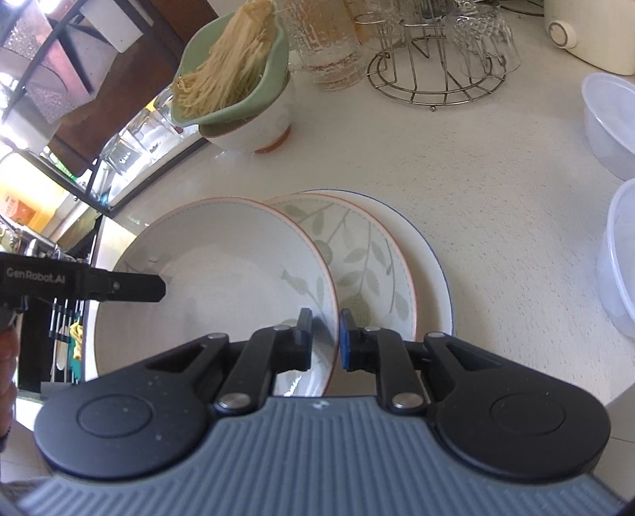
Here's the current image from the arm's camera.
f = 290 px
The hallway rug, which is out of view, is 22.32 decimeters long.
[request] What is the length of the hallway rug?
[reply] 22.32 decimeters
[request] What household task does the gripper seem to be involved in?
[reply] Handling plates
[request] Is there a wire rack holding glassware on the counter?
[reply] Yes, a round wire rack on the counter holds glassware.
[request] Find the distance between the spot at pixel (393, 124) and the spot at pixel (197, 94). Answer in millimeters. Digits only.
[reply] 205
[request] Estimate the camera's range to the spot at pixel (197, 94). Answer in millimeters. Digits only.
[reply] 257
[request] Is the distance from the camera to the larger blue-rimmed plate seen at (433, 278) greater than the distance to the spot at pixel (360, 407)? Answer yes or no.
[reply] yes
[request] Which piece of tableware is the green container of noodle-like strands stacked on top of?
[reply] Bowl
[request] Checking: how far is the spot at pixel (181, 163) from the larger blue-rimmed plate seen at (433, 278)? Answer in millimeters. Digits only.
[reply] 390
